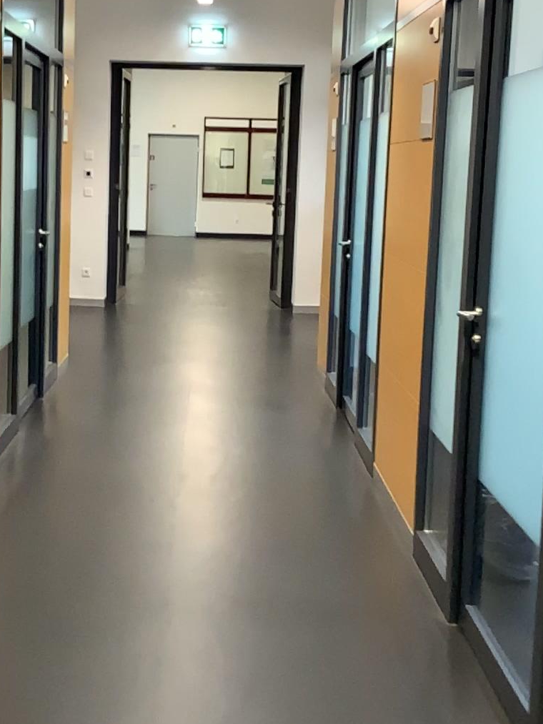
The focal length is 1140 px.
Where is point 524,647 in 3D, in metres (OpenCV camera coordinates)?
(0.61, 0.68, 2.87)

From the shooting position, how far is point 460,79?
3.82m

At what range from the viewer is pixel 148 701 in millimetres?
3141

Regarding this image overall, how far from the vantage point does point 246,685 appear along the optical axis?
3.27m

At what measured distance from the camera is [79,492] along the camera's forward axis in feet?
16.2

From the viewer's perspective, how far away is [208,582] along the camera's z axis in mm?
4021

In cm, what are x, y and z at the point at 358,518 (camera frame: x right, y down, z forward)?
(35, 64, 481)

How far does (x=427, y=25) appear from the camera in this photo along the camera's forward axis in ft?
13.7

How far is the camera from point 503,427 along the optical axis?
10.8 feet

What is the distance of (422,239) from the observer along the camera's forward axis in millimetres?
4351

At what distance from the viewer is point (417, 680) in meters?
3.38
